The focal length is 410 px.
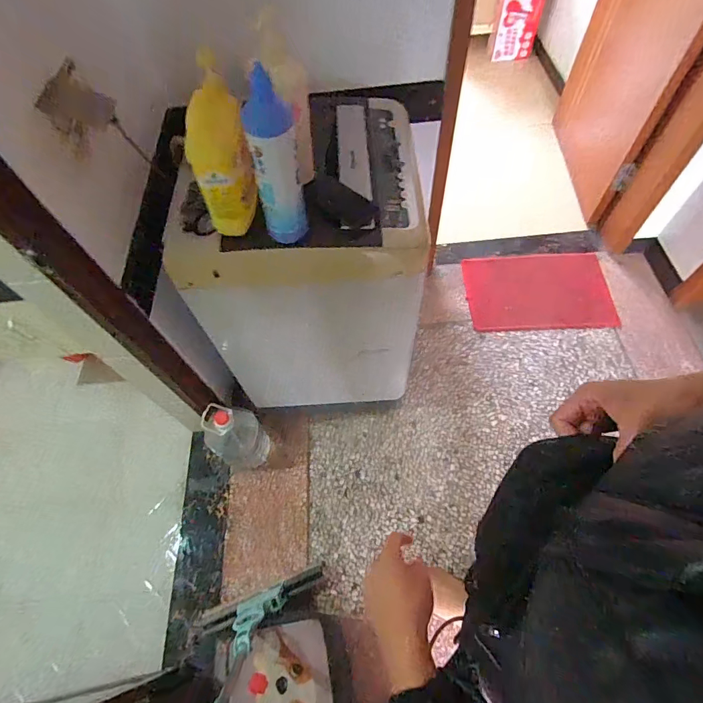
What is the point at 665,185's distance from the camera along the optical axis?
1.569 metres

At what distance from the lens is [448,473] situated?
1.413 metres

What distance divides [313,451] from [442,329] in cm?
69.1

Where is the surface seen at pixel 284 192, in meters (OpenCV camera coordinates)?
(-0.111, -0.263, 0.683)

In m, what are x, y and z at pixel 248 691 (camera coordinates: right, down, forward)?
(-0.243, 0.801, 0.970)

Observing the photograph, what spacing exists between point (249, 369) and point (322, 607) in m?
0.737

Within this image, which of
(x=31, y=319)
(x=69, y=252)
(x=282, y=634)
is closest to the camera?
(x=69, y=252)

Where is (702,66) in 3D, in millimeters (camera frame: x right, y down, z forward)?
(1093, -887, 1283)

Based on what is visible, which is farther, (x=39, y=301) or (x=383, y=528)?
(x=383, y=528)

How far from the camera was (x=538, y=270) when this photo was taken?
6.071ft

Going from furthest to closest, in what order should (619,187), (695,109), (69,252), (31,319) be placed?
(619,187) > (695,109) > (31,319) > (69,252)

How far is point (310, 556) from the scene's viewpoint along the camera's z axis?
4.270 feet

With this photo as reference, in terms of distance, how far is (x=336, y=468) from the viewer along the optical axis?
4.728ft

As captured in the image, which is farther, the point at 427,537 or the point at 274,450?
the point at 274,450

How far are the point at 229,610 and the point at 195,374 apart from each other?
0.687m

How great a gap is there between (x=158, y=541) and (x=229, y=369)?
0.737 m

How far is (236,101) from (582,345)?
1.509 meters

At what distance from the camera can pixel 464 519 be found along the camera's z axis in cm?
133.6

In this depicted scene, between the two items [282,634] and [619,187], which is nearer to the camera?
[282,634]

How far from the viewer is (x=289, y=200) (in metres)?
0.697

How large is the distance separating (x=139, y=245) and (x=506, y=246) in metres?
1.505

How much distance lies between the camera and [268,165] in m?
0.638

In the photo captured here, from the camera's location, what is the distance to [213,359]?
3.773ft
